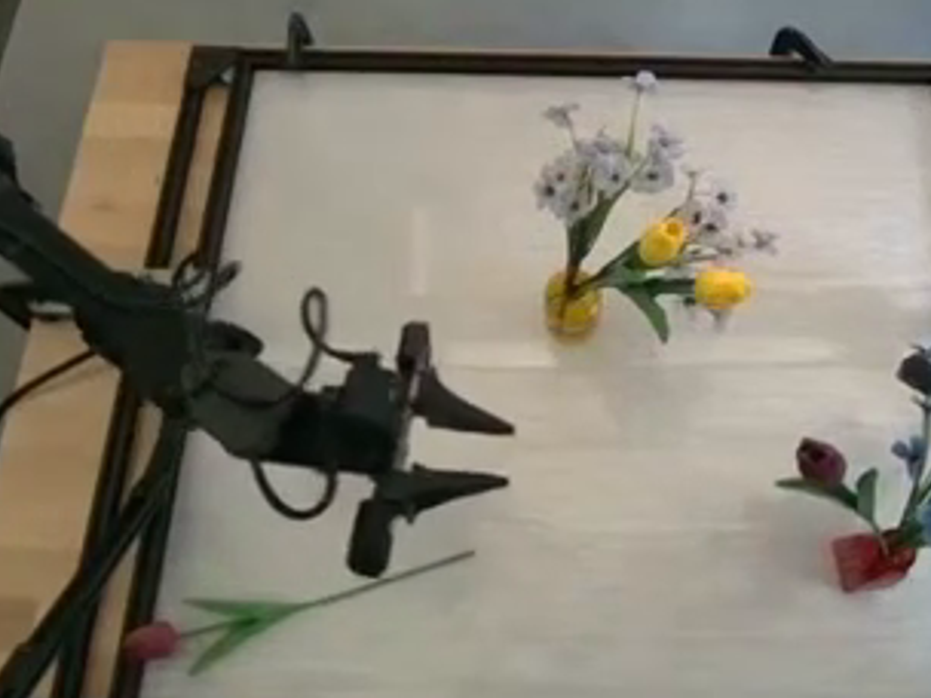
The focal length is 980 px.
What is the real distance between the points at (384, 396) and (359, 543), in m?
0.10
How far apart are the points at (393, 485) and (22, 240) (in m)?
0.31
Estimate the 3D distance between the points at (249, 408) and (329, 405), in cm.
8.7
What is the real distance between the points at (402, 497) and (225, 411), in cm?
13.5
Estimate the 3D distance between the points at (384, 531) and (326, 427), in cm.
8.8
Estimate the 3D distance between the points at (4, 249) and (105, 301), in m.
0.07
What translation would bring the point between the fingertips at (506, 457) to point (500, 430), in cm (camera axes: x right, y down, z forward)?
-0.5, -1.9, 1.0
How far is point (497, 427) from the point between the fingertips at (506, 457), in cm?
2.4
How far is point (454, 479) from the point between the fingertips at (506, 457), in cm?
4.5
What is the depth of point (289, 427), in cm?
70.4
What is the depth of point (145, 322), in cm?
71.5
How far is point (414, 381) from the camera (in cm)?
75.0
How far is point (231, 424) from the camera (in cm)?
63.1
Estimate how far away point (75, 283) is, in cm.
69.7
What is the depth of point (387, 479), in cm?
69.3
